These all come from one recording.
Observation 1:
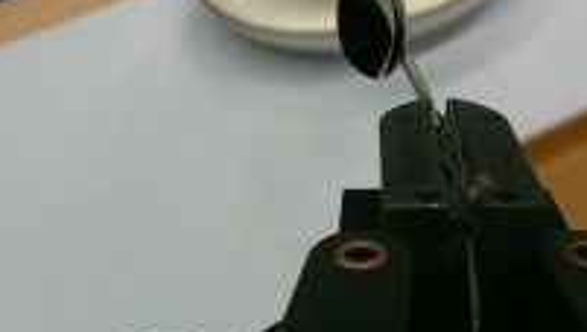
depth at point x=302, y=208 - 25.4 centimeters.
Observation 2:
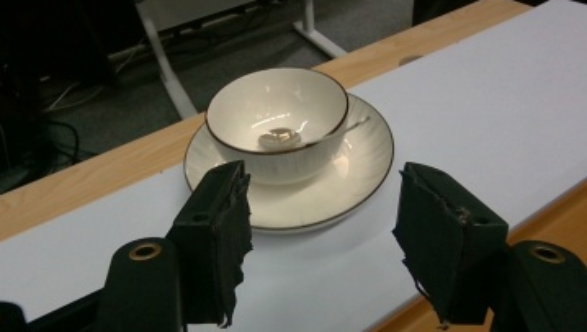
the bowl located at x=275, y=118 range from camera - 32.9 centimeters.
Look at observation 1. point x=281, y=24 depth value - 31.7 centimeters.
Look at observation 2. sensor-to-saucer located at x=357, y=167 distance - 31.1 centimeters.
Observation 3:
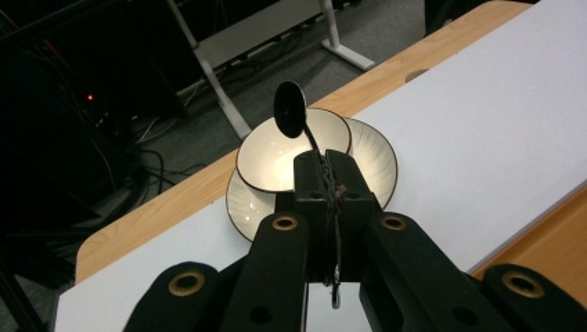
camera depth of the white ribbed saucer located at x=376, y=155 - 31.5 centimeters.
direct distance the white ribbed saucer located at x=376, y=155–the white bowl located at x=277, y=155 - 10.6 centimeters.
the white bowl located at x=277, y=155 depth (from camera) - 32.8 centimeters.
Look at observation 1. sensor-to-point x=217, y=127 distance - 29.8 centimeters.
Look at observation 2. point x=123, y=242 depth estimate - 29.2 centimeters.
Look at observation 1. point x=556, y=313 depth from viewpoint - 6.8 centimeters.
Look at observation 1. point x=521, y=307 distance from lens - 7.9 centimeters.
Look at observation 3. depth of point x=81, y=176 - 124.6 centimeters.
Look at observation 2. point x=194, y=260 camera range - 7.5 centimeters.
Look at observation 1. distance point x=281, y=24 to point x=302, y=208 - 10.8 centimeters.
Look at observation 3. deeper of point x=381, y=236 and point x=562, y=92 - Point x=562, y=92.
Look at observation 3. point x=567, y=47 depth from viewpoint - 36.9 centimeters.
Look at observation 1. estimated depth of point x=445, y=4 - 26.4 centimeters.
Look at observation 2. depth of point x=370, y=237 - 27.2 centimeters.
